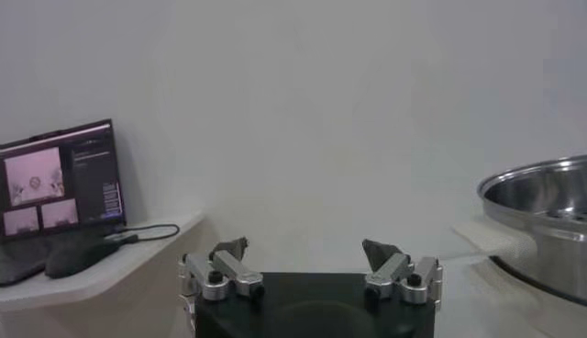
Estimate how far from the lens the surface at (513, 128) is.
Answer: 612mm
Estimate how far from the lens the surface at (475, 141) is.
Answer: 624mm
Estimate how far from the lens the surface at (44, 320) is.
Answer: 792mm
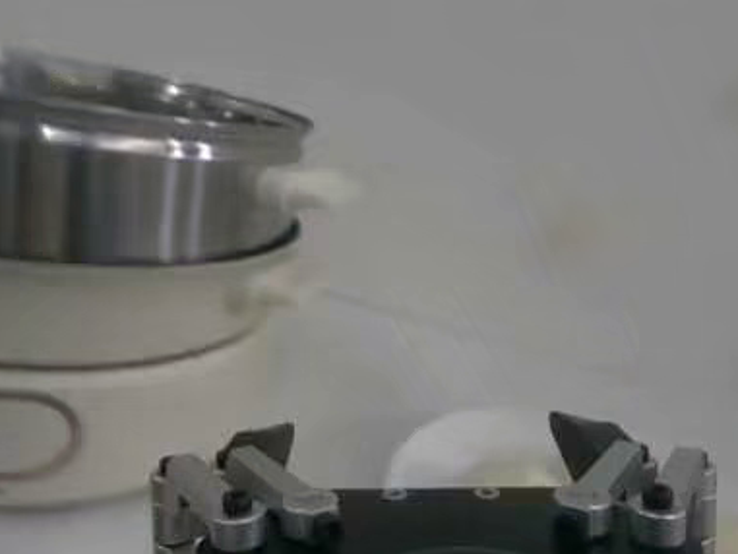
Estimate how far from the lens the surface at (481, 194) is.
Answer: 684mm
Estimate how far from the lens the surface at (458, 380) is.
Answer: 717mm
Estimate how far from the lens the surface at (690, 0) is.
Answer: 612mm
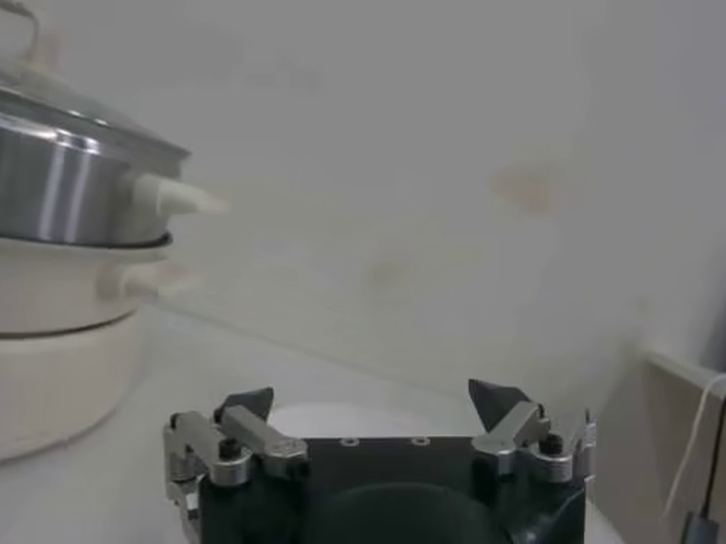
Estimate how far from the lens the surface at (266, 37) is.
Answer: 678mm
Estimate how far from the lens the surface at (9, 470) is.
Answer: 298mm
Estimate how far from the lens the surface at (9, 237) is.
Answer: 247mm
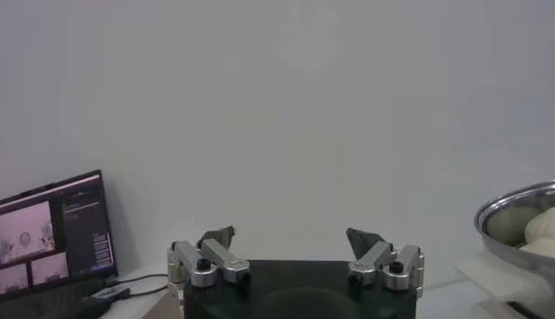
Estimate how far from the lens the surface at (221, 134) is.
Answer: 662mm
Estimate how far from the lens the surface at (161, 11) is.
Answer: 671mm
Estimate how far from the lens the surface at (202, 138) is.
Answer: 666mm
